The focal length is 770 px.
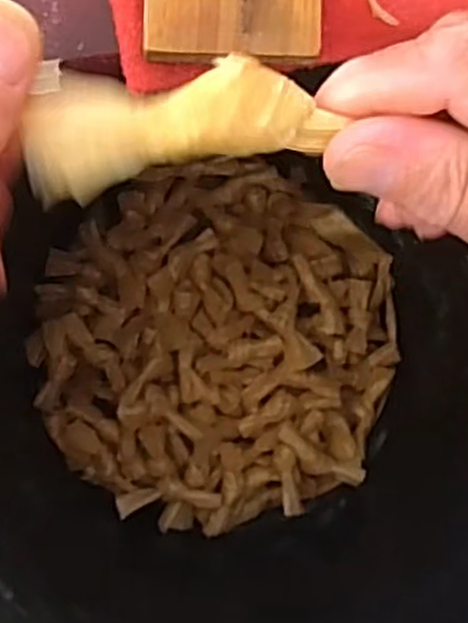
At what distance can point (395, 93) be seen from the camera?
0.573 feet

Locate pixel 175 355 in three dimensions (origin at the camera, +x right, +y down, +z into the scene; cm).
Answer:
(-4.2, 3.1, 56.2)

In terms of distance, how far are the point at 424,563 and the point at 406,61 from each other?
38.5 cm

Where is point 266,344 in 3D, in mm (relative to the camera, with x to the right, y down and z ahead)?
(23, 23, 565)

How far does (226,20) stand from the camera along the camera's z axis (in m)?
0.25

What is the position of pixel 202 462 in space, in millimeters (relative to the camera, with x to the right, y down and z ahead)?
(-23, 109, 579)

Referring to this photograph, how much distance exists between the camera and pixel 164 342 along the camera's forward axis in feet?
1.79

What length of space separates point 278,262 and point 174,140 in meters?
0.43

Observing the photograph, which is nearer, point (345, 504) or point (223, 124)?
point (223, 124)

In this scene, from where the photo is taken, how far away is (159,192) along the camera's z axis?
0.58 meters

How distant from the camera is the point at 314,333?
60.0 centimetres

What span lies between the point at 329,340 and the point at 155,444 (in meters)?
0.15

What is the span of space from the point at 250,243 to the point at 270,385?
107mm

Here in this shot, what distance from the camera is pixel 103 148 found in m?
0.17

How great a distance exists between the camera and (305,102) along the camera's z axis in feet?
0.58

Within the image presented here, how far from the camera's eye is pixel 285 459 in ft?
1.91

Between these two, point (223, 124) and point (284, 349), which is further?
point (284, 349)

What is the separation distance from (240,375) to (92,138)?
16.52 inches

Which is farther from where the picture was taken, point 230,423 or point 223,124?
point 230,423

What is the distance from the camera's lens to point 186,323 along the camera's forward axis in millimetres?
557

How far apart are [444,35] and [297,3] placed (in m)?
0.10
